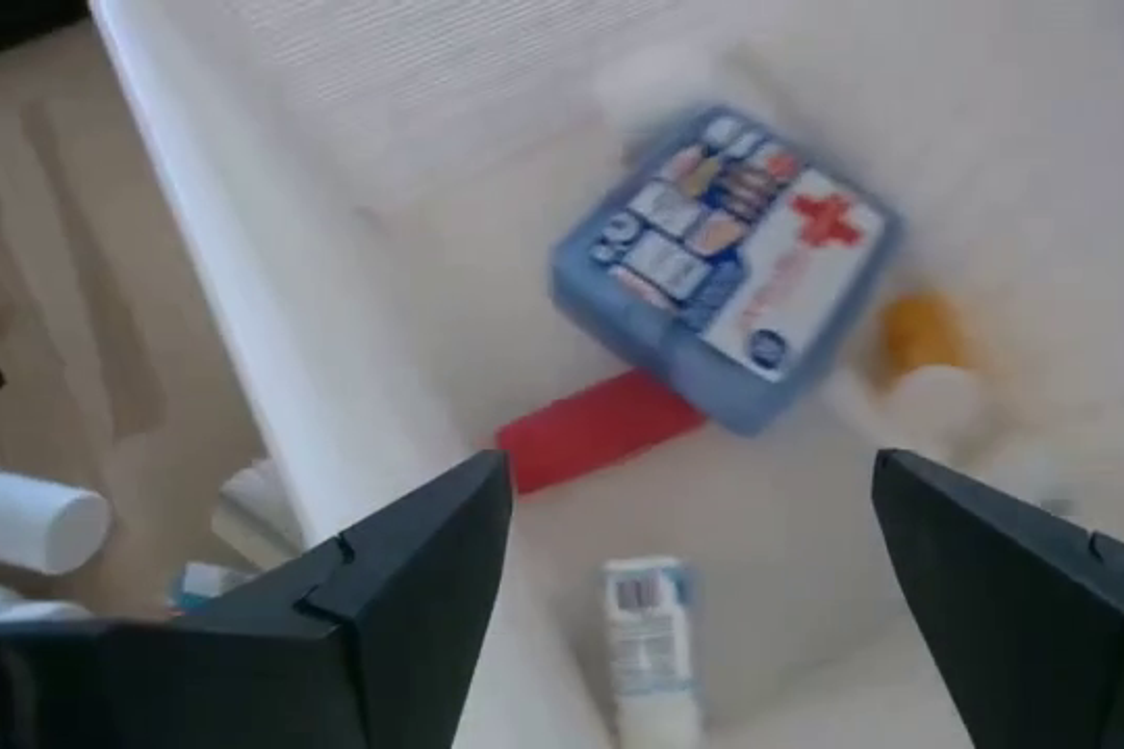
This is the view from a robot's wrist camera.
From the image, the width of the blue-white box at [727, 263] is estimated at 13.9 centimeters.
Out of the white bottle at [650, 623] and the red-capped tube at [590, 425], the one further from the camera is the red-capped tube.
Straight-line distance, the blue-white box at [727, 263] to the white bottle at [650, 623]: 17.4 centimeters.
